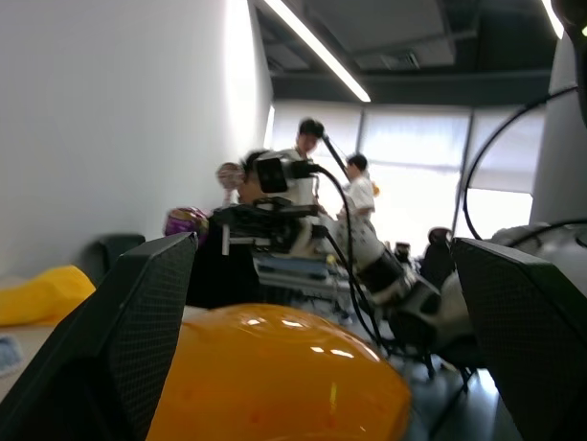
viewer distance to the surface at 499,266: 8.0 cm
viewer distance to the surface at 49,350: 5.8 cm
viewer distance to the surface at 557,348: 6.4 cm
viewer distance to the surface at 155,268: 7.5 cm
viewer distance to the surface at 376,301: 48.5 cm
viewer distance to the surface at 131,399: 6.5 cm
